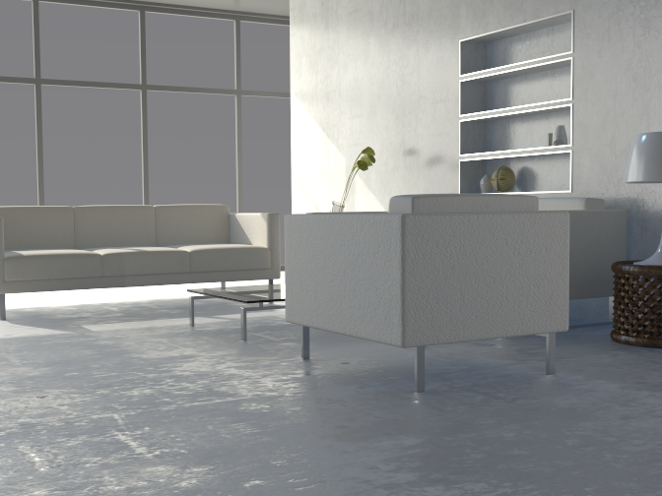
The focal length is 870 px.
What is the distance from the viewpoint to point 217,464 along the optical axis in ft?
6.85

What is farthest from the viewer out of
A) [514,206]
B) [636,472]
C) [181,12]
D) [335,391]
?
[181,12]

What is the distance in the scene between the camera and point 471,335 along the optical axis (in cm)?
301

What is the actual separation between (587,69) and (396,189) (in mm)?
1813

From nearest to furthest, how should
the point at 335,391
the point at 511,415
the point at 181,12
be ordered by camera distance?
the point at 511,415 → the point at 335,391 → the point at 181,12

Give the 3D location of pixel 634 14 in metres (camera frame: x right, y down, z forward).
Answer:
(1.52, -1.17, 4.54)

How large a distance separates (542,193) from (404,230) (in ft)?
8.07

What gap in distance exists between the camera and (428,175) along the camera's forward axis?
5972 millimetres

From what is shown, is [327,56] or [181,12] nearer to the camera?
[327,56]

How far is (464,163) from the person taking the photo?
225 inches

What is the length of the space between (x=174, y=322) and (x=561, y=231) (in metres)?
2.33

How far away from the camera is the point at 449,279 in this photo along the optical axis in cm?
295

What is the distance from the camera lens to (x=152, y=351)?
375 cm

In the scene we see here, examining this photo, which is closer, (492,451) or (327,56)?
(492,451)

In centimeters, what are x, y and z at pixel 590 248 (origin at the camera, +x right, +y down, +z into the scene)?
(128, 0, 444)

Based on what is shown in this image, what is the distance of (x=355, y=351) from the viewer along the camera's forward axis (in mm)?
3751

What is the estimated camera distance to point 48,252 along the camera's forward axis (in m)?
5.02

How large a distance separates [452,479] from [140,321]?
10.2 ft

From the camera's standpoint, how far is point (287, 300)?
3.52 meters

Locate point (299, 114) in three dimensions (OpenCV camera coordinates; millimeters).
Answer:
(-265, -1126, 7406)

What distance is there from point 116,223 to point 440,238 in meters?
3.39

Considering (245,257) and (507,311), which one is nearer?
(507,311)

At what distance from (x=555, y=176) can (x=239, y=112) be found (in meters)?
3.91
